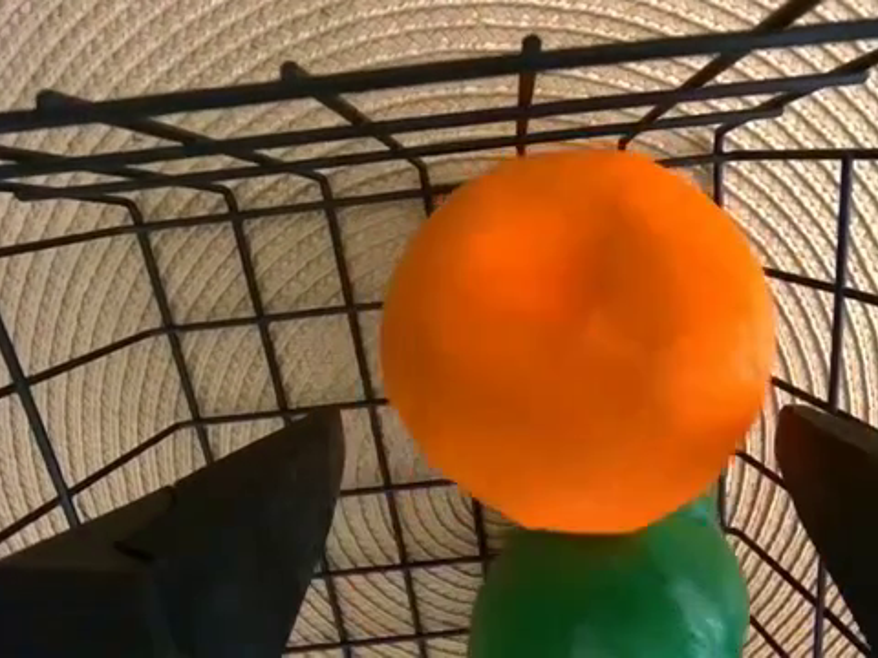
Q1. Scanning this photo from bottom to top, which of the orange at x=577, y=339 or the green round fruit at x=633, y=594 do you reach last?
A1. the orange

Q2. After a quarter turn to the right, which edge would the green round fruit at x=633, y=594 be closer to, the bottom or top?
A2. bottom

